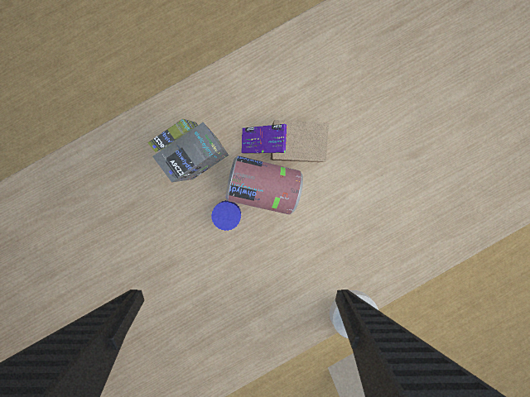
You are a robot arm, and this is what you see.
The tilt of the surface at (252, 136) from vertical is 51°.
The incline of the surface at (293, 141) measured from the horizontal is 0°.
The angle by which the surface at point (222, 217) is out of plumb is 90°.
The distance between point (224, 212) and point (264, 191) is 92 mm.
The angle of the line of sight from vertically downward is 8°.
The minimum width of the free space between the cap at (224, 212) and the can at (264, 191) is 7 mm.
